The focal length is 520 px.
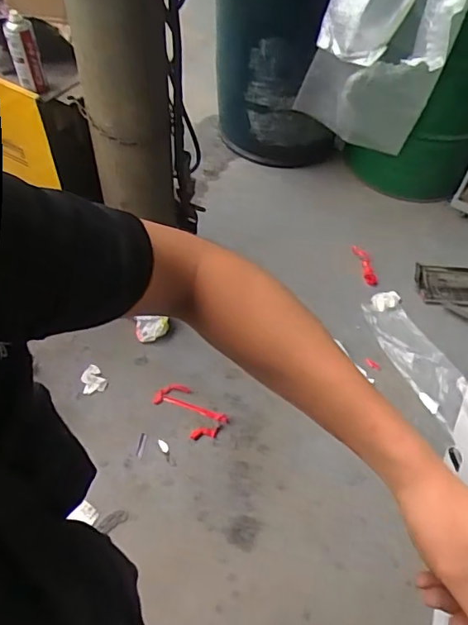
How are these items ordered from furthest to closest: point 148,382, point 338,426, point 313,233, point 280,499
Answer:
point 313,233
point 148,382
point 280,499
point 338,426

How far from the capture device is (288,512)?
4.626ft

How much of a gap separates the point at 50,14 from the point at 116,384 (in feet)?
3.568

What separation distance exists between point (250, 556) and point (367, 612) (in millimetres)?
304

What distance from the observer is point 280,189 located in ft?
6.821

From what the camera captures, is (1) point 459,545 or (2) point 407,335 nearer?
(1) point 459,545

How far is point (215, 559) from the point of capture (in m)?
1.346

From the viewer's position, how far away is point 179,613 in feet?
4.231

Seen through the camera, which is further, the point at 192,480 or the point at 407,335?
the point at 407,335

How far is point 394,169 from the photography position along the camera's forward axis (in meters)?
2.011

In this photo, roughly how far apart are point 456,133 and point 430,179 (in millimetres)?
198

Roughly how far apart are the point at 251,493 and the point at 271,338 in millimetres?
1151

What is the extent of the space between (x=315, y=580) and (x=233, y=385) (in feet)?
1.908

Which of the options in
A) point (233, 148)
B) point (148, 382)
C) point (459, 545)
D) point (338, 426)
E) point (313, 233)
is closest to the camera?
point (459, 545)

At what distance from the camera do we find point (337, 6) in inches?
63.99

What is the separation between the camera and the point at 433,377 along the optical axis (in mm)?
1633

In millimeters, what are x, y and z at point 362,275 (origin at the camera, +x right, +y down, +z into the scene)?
(458, -131, 1849)

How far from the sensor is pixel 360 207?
6.651 feet

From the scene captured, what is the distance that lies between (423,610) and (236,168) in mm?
1684

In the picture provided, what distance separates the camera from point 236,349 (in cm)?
41.5

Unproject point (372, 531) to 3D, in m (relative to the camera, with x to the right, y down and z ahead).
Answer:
(0.361, 0.570, 1.365)

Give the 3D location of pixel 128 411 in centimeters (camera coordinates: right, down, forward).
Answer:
(-31.5, 29.5, 156.5)

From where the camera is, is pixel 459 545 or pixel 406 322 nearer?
pixel 459 545
